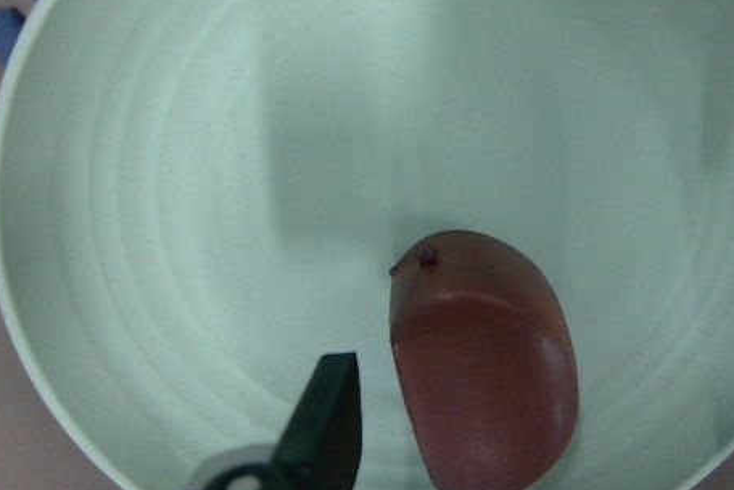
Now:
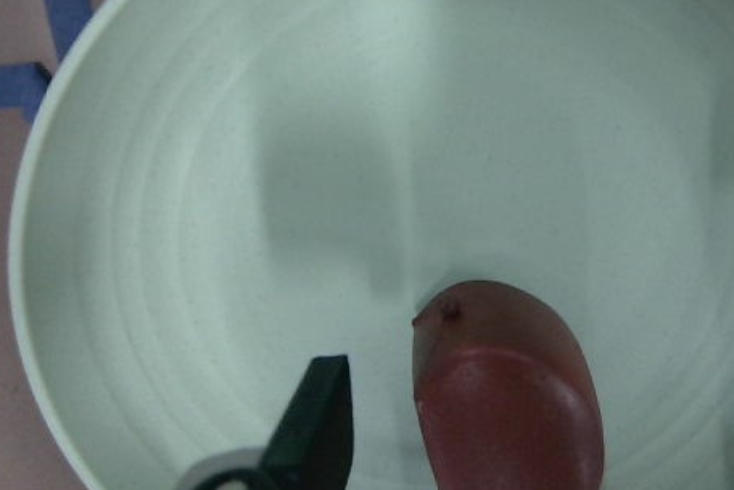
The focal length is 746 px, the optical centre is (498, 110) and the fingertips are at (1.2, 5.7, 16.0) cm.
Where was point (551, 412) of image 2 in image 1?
[527, 357]
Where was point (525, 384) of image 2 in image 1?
[502, 330]
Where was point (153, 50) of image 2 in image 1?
out of view
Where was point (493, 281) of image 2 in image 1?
[472, 231]
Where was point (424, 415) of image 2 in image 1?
[400, 358]
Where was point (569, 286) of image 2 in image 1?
[546, 237]
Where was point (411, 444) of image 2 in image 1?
[387, 391]
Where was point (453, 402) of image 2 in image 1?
[429, 346]
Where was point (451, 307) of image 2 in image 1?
[428, 253]
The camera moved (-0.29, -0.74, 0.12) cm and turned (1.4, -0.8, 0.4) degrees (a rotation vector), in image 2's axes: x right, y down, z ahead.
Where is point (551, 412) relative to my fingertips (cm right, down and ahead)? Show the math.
Same point in image 1: (527, 357)
Lens distortion: small
With the camera's turn undone = (527, 357) rotated by (-1.4, 0.8, -0.4) degrees = (540, 377)
Shift in y = 377 - 412 = -35 px
Pixels from centre = 377 - 110 = 267 px
Depth = (focal length × move down - pixels from centre × move ahead) / shift = (746 × (-0.74) - 267 × 0.12) / (-35) = (-552.04 - 32.04) / (-35) = -584.08 / (-35) = 16.7 cm
Right of the camera = (x - centre x) × depth / focal length = (551 - 498) × 16.7 / 746 = 1.2 cm
Down from the camera = (y - centre y) × depth / focal length = (412 - 110) × 16.7 / 746 = 6.8 cm
From the fingertips = (right, down, depth) - fingertips = (1.2, 6.8, 16.7) - (1.2, 5.7, 16.0) = (0.0, 1.1, 0.7) cm
Between the fingers? maybe
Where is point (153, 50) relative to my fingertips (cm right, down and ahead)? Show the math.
Same point in image 1: out of view, so can't triangulate
Estimated depth ≈ 15.6 cm
Right of the camera = (x - centre x) × depth / focal length = (153 - 498) × 15.6 / 746 = -7.2 cm
Down from the camera = (y - centre y) × depth / focal length = (50 - 110) × 15.6 / 746 = -1.3 cm
From the fingertips = (right, down, depth) - fingertips = (-7.2, -1.3, 15.6) - (1.2, 5.7, 16.0) = (-8.4, -7.0, -0.4) cm
Between the fingers? no
